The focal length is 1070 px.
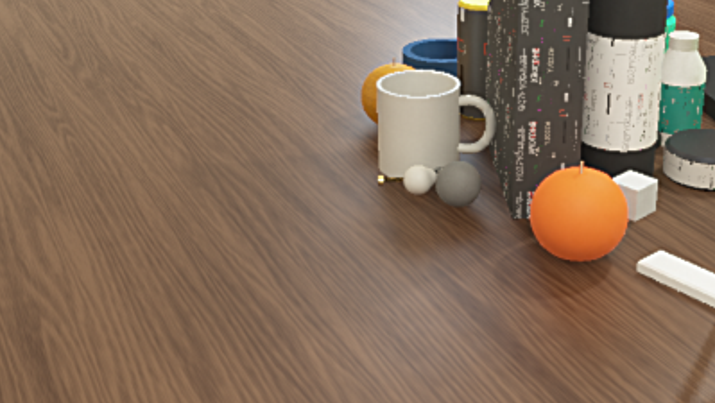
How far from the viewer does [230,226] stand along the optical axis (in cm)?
97.3

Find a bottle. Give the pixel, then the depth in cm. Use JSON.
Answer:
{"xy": [626, 40], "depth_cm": 95.3}

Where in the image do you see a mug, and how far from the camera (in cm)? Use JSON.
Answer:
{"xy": [423, 120], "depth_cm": 101.8}

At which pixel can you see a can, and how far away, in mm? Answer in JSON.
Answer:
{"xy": [703, 160], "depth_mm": 991}

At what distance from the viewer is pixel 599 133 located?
3.286 ft

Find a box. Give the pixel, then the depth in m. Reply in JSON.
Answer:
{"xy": [536, 31], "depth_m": 0.889}

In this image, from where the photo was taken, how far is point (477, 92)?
1.171 metres

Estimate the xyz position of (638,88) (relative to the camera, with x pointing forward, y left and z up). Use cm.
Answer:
(97.3, -26.2, 10.5)

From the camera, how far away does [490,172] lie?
106.1cm

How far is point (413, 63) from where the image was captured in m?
1.249

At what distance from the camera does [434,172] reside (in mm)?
1017

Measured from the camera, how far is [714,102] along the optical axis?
1165 millimetres

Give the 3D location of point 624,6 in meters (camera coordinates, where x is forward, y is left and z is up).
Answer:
(0.940, -0.241, 0.176)

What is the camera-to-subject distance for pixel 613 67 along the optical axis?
96.7cm
